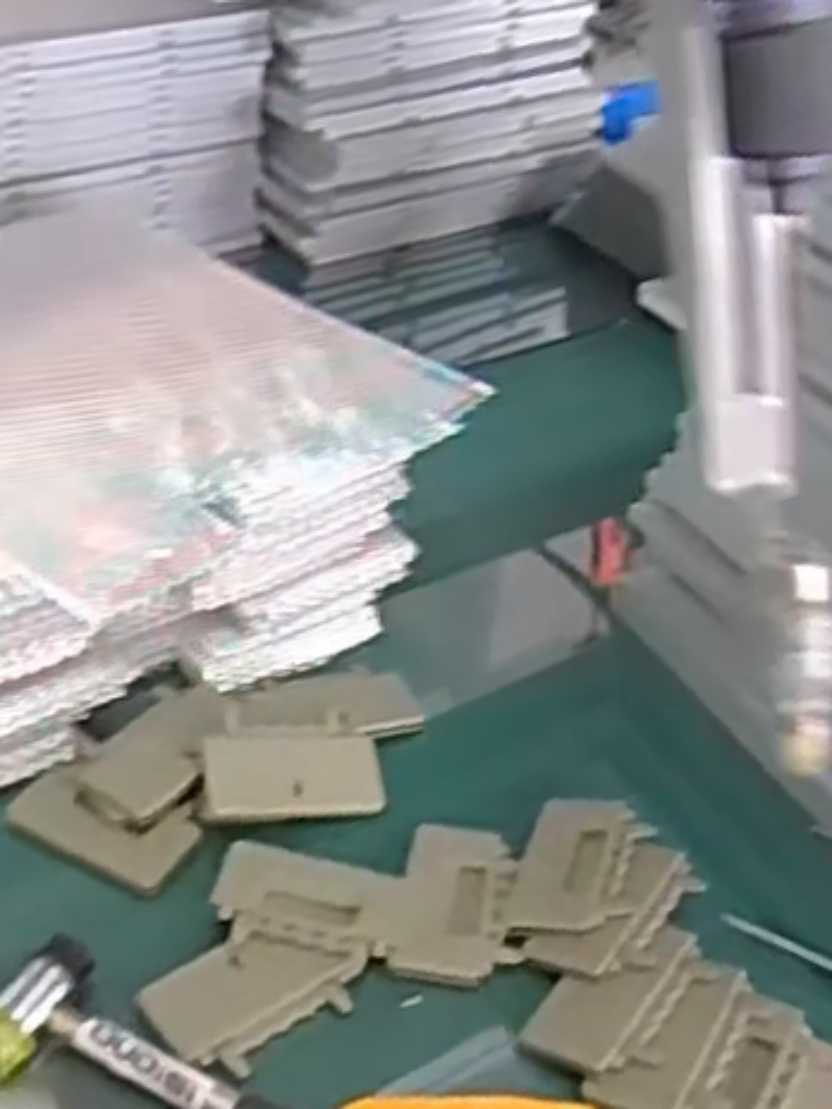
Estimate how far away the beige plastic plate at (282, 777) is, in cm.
73.1
